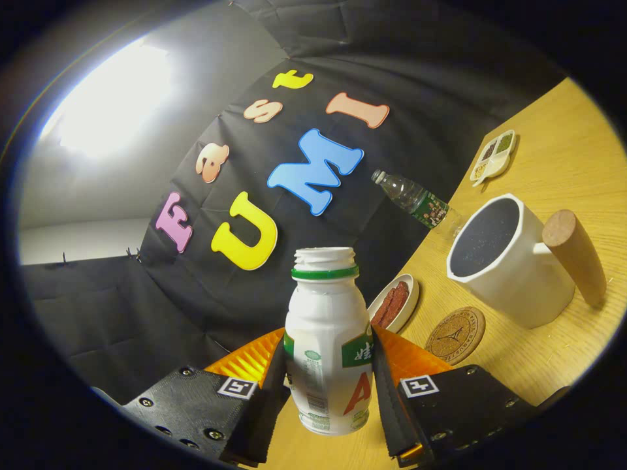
please estimate depth for the bottle at <328, 339>
A rough figure will do.
Answer: 9 centimetres from the camera.
What is the Euclidean distance between the bottle at <328, 339> and pixel <358, 123>? A rough figure will do.
Answer: ~93 centimetres
From where this photo was taken, how far away is pixel <257, 302>? A rough figure will do.
Answer: Maybe 84 centimetres.
I'm trying to figure out how much farther back pixel <358, 123> is than pixel <356, 375>. Any idea? A rough figure will do.
Answer: 69 centimetres more distance.
Give me the difference in range between pixel <277, 228> and pixel <409, 207>, the first being farther. A rough figure will do.
Answer: About 49 centimetres.
Tell me the distance from the viewpoint to pixel <351, 198>. A rough figure will do.
Answer: Depth: 78 centimetres.
How far away from the viewer does pixel <229, 343> sit? A rough figure will do.
Answer: Maybe 84 centimetres.
